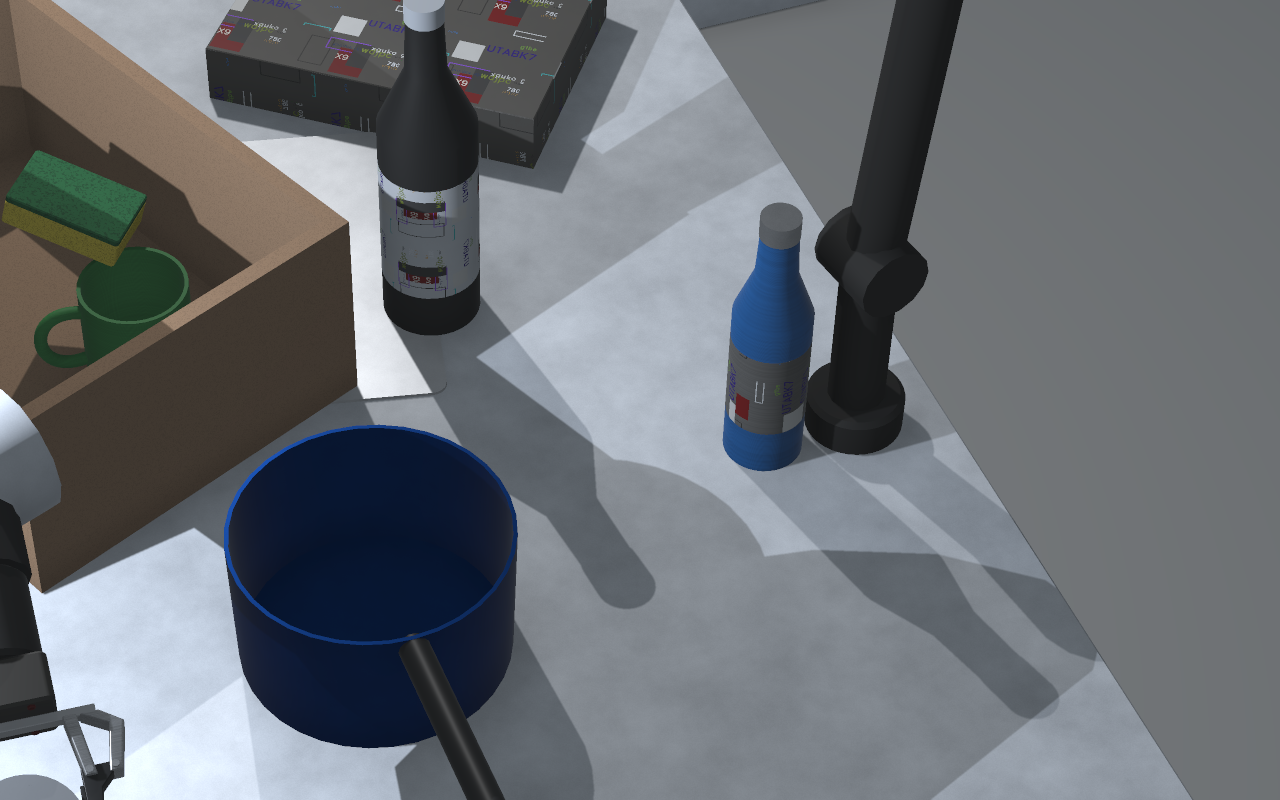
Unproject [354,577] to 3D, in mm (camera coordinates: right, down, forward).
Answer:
(-205, 128, 2214)

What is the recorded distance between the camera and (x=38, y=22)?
2.395 metres

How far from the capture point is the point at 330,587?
2.207 meters

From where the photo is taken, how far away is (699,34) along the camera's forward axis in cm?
265.6

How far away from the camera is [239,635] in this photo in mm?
2119

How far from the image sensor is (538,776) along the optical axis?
2.101m

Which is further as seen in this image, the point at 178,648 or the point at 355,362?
the point at 355,362

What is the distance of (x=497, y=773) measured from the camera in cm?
210.2

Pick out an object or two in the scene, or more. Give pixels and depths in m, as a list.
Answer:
- pot (376,575): 2.216 m
- sponge (74,208): 2.293 m

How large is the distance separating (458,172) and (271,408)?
0.732ft

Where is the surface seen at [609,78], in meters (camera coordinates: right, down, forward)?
(-0.026, -0.273, 2.612)

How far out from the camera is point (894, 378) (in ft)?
7.630

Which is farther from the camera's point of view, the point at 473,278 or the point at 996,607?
the point at 473,278

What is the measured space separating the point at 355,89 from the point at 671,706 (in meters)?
0.653

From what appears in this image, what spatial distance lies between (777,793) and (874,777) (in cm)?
6.9

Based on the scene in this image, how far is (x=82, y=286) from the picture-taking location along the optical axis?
2.298m

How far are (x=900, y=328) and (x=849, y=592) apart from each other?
1.415 meters
